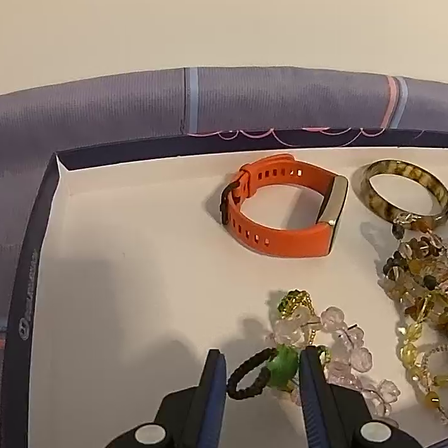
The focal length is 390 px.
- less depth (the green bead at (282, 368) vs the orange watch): The green bead.
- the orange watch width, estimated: 5.9 centimeters.
